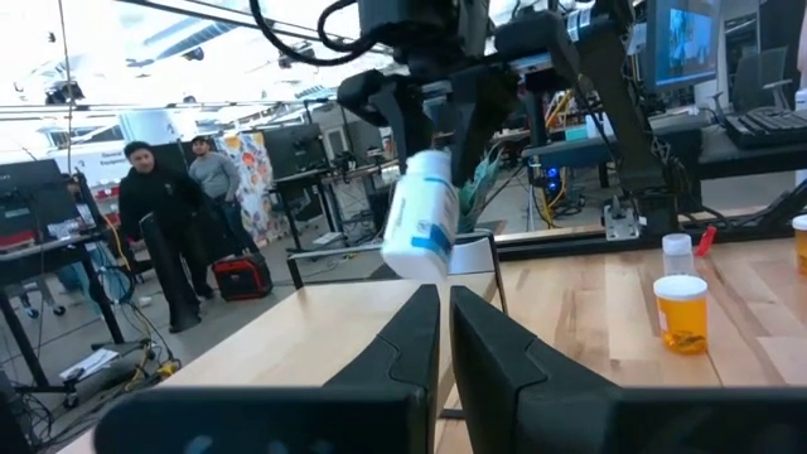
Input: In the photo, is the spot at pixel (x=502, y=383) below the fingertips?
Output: yes
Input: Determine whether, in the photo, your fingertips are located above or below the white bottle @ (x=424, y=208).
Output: below
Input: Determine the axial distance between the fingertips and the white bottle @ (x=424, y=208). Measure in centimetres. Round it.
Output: approximately 14 cm
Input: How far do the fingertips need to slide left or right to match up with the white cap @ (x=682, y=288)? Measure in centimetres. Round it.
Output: right: 22 cm
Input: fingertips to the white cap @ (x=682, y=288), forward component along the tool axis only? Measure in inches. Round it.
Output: approximately 8 in
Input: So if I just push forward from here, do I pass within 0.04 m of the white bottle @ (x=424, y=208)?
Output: yes
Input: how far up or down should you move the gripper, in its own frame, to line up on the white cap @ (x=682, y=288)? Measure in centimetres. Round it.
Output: down: 11 cm
